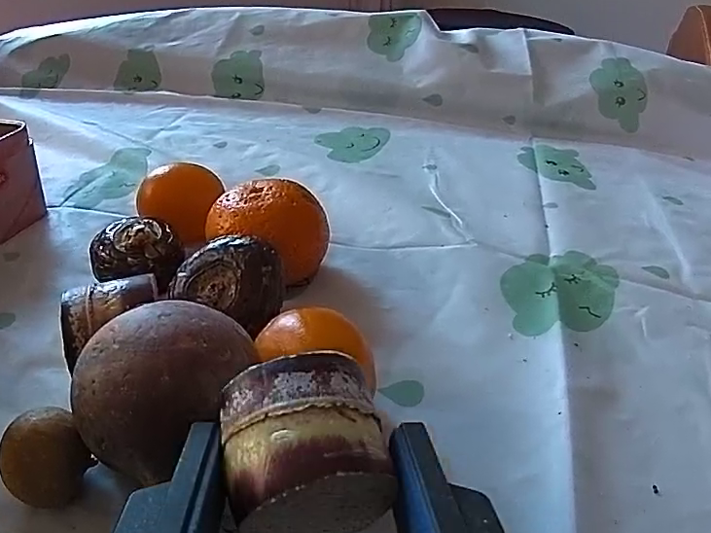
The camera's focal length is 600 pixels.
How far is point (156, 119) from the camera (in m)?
0.404
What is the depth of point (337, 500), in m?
0.100
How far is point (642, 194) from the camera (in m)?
0.300
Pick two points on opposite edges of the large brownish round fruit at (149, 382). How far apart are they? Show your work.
Real size: about 4.4 cm
Edge pixels: (94, 454), (208, 307)
Size in the image = sqrt((208 - 94)^2 + (454 - 307)^2) = 186 px
